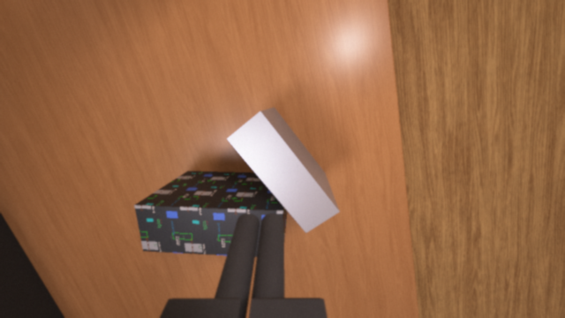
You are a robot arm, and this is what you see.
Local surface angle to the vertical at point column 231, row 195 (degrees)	0
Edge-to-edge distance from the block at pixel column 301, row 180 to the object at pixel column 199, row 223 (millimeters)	4
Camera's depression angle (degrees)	74
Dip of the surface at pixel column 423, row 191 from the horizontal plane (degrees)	0
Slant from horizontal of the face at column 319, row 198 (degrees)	0
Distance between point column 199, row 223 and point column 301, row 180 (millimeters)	145
